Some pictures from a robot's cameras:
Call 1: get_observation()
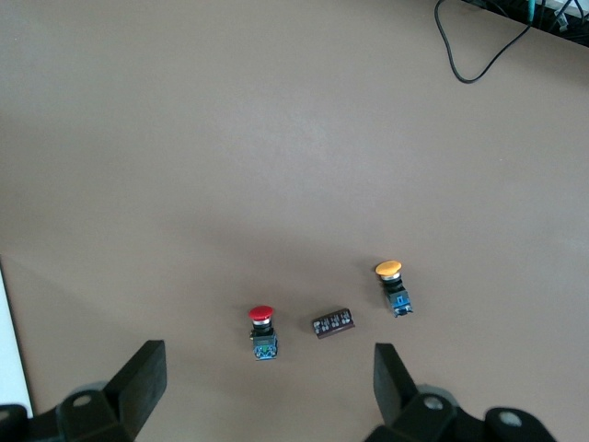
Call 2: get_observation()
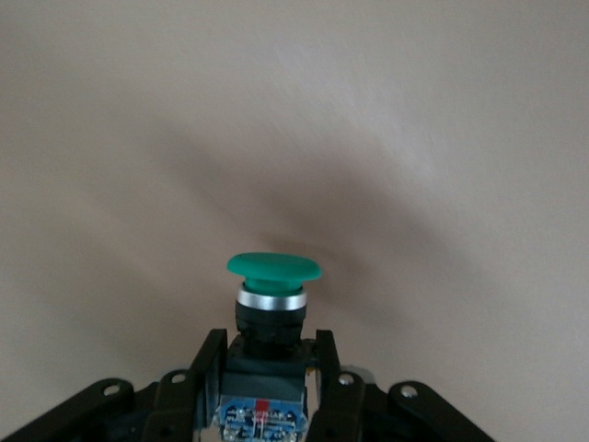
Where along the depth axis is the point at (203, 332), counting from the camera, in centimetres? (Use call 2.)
23.3 centimeters.
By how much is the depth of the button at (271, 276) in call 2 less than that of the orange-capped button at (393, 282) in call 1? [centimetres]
39.6 centimeters.
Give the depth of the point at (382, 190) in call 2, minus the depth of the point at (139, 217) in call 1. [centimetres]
-35.6 centimeters.
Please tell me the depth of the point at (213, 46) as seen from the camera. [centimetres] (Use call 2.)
19.7 centimeters.
